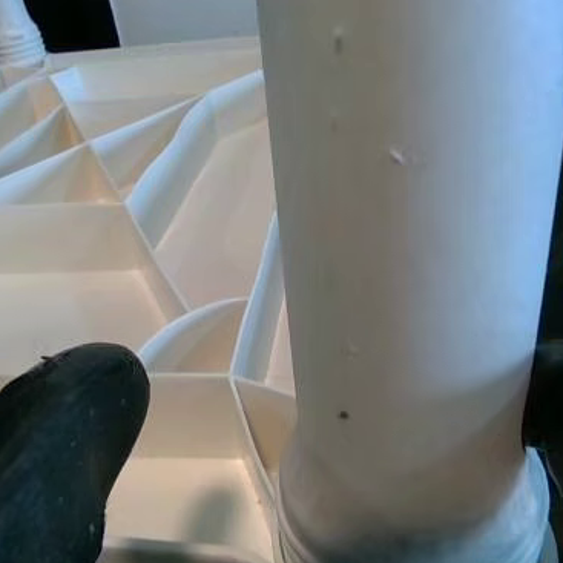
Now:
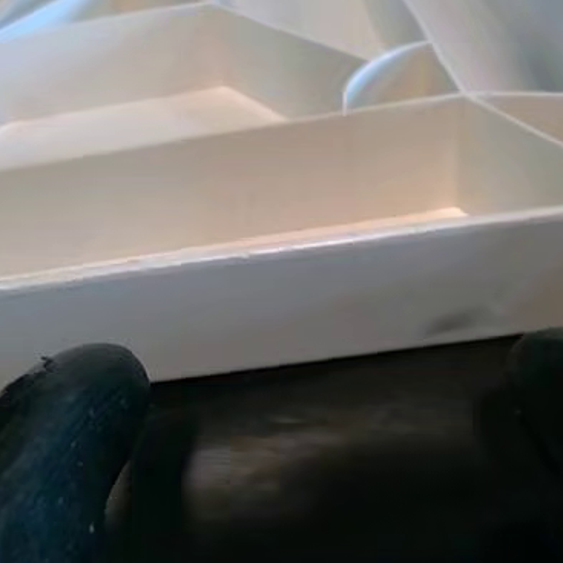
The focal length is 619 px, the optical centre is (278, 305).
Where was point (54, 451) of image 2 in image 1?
on the gripper
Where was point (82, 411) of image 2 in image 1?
on the gripper
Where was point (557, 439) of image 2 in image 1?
on the gripper
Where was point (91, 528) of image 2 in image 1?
on the gripper
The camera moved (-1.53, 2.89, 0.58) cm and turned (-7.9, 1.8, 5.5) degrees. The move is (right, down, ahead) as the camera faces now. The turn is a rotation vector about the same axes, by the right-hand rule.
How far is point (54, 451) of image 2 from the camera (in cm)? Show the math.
Same point in image 1: it moves with the camera, so can't triangulate
Depth by eye: about 6.9 cm
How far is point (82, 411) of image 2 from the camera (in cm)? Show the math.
Same point in image 1: it moves with the camera, so can't triangulate
Depth by eye: about 7.6 cm
